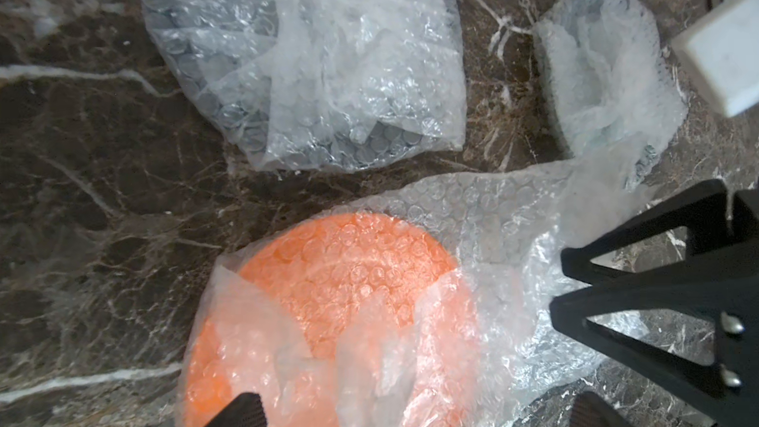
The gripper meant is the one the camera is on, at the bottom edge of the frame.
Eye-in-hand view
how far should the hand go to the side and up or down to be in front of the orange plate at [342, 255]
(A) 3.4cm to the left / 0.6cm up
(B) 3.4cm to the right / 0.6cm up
A

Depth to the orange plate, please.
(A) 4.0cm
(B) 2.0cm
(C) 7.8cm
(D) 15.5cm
D

